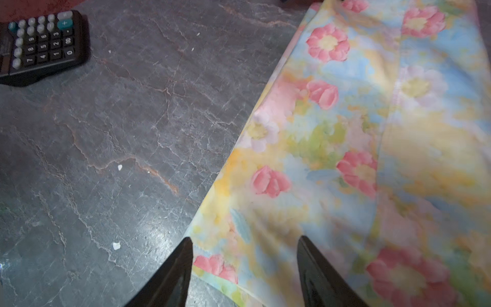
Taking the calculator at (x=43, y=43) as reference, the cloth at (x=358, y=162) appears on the right side in the photo.
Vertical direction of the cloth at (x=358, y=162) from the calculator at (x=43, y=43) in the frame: down
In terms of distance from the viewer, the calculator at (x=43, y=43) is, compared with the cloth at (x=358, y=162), farther.
